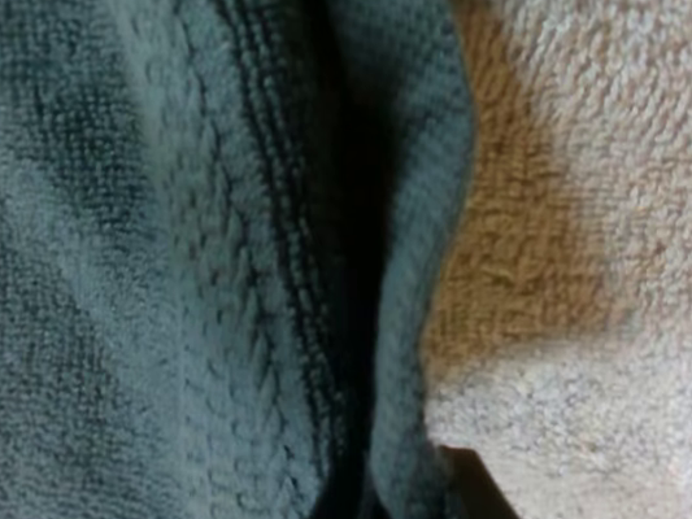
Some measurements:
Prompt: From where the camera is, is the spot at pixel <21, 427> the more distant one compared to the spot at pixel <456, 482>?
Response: yes

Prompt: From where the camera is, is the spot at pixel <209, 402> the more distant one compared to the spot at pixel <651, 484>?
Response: no

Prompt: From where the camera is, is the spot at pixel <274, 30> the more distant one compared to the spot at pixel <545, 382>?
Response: no

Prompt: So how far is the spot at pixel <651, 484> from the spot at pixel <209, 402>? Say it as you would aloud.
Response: four inches

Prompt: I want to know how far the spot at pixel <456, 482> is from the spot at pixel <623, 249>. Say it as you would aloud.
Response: three inches

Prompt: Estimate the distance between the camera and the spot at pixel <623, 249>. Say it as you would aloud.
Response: six inches

